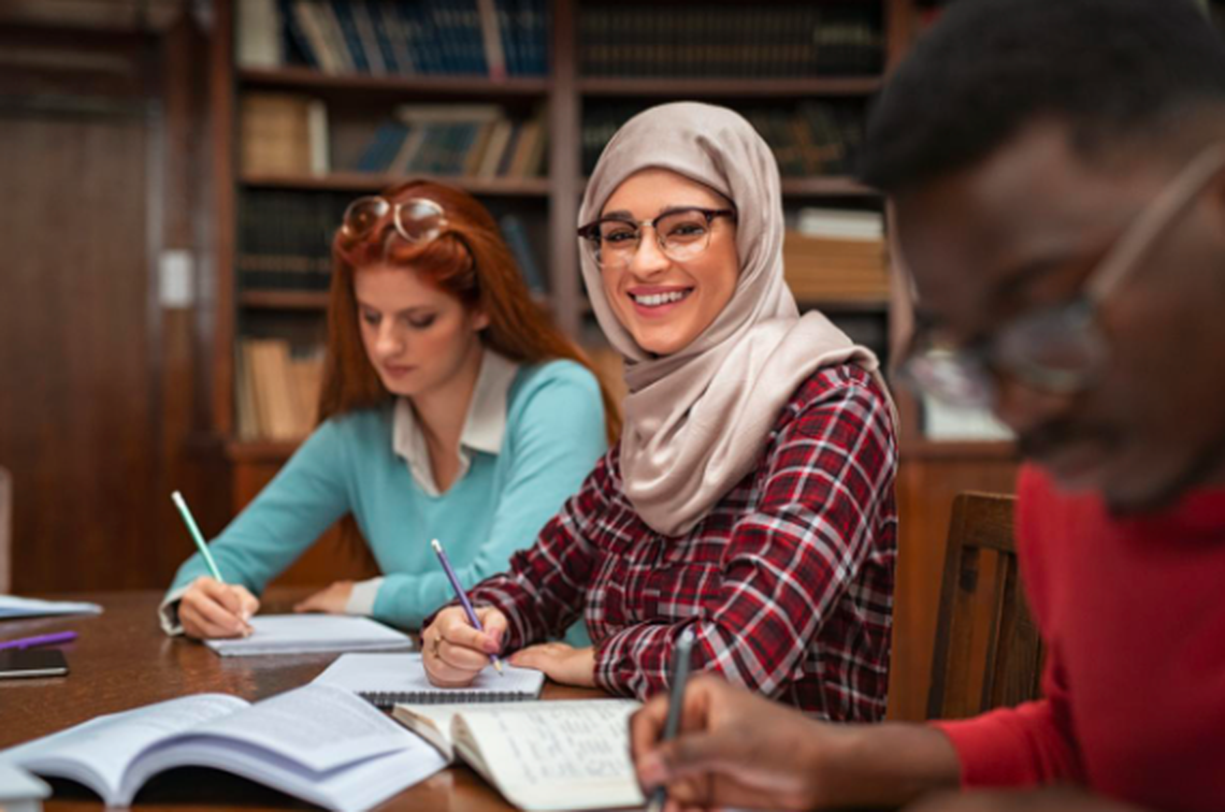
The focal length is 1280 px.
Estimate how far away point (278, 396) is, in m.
3.645
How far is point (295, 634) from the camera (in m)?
1.617
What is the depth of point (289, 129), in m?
3.672
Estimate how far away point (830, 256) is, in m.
3.678
